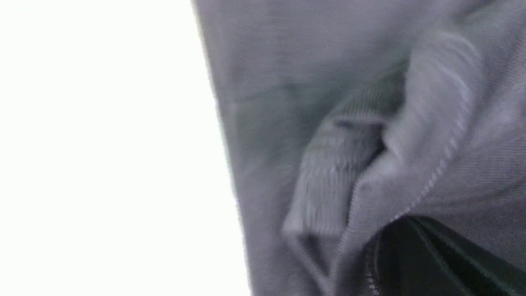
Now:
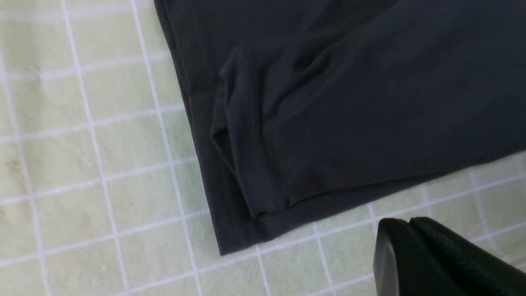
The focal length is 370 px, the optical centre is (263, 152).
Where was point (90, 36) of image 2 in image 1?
out of view
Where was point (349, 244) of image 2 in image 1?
out of view
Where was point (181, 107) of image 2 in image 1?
[210, 110]
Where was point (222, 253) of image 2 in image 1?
out of view
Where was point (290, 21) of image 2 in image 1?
out of view
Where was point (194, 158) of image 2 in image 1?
[228, 208]
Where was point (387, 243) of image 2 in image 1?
on the gripper
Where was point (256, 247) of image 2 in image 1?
out of view
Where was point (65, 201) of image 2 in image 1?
out of view
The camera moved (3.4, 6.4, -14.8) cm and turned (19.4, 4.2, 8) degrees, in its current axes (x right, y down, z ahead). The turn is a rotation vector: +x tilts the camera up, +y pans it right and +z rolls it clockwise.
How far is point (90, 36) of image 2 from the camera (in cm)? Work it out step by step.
Match in image 1: out of view, so can't triangulate
Estimated depth ≈ 26.2 cm
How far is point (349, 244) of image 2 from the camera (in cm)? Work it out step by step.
Match in image 1: out of view, so can't triangulate
Estimated depth ≈ 28.8 cm
